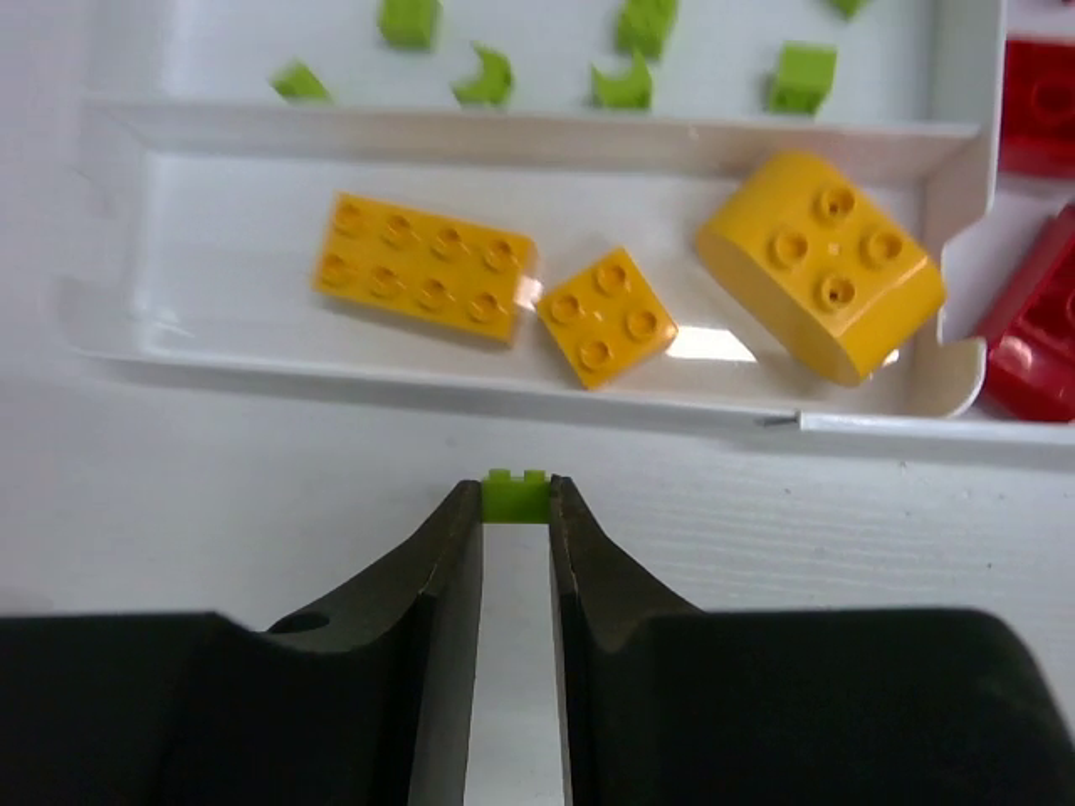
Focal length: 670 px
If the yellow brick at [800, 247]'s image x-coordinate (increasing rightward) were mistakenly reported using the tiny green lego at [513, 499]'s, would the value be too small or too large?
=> Too small
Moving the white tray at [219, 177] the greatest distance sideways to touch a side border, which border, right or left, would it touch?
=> Right
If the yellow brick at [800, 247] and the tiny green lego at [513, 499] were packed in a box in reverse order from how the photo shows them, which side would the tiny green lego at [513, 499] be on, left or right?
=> Right
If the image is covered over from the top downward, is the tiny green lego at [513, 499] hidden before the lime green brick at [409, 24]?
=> No
